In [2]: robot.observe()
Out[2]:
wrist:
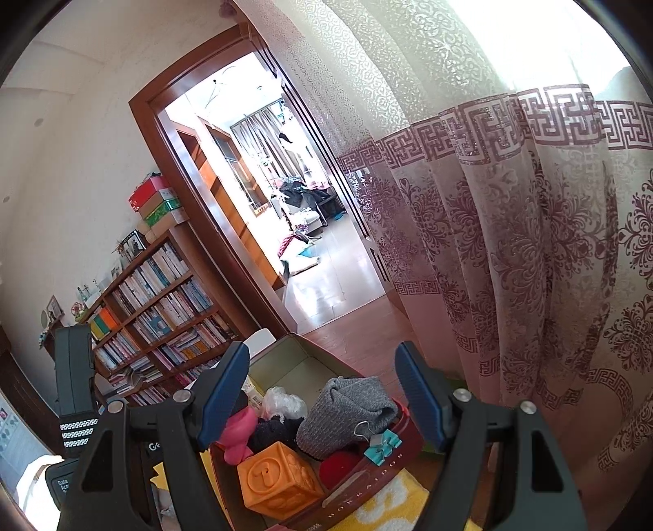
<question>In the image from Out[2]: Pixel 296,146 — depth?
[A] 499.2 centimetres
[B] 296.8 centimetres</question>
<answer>B</answer>
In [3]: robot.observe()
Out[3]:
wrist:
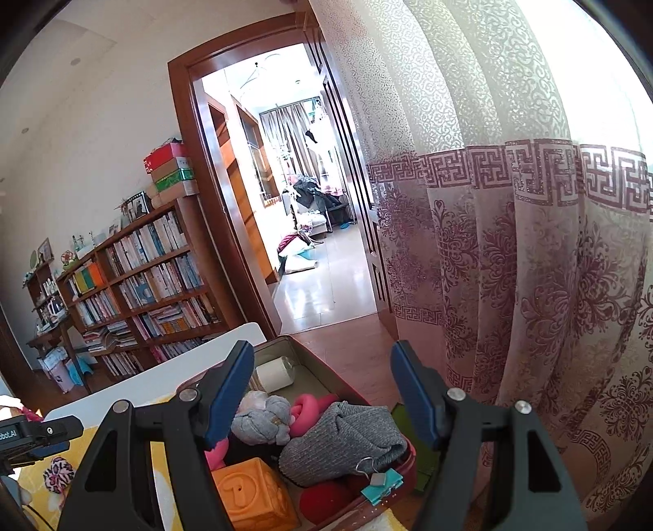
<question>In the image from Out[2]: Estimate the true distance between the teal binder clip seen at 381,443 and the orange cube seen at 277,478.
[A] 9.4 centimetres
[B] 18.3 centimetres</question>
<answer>A</answer>
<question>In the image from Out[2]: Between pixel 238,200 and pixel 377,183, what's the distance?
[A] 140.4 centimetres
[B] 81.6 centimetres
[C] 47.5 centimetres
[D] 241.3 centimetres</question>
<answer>D</answer>
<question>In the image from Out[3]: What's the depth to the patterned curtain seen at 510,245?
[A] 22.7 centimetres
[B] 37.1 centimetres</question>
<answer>A</answer>
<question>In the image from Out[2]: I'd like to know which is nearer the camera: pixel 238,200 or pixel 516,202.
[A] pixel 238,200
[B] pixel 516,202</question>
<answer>B</answer>
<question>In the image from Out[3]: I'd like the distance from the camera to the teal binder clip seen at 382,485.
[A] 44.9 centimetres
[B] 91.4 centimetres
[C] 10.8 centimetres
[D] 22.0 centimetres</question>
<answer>C</answer>
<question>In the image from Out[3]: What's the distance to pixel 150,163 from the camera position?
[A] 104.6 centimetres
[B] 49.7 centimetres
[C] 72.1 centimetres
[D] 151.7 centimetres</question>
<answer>A</answer>
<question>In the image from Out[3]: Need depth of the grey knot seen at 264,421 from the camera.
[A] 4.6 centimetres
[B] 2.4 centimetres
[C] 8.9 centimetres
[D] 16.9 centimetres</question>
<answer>D</answer>
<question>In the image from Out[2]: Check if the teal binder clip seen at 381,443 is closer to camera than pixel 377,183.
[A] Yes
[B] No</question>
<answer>A</answer>
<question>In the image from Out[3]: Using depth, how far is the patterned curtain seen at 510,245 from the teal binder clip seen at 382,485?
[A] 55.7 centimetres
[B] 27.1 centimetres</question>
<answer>B</answer>
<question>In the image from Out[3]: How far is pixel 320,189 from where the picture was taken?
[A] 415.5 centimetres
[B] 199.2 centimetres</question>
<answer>A</answer>
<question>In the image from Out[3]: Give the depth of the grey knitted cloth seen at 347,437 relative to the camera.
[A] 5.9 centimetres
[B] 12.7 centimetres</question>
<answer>B</answer>
